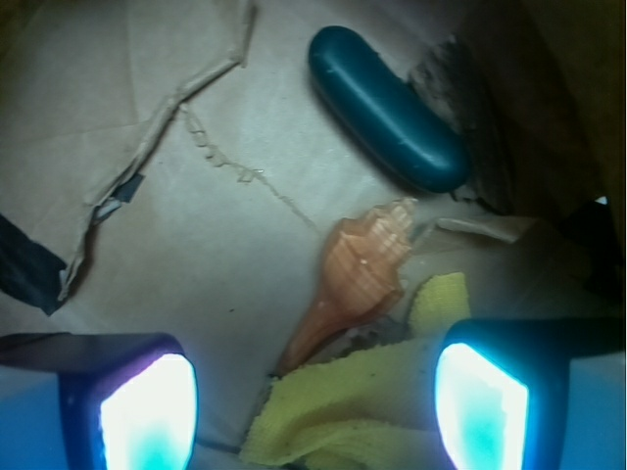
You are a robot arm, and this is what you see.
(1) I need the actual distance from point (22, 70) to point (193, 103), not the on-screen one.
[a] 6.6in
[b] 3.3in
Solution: b
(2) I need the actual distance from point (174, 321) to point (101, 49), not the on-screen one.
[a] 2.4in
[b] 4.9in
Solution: b
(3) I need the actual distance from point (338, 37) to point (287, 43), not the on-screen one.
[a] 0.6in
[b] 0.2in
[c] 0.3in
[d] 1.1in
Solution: d
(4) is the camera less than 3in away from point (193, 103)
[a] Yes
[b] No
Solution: b
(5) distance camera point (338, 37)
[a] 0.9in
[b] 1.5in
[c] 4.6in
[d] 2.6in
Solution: c
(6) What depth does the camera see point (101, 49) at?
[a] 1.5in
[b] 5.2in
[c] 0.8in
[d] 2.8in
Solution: b
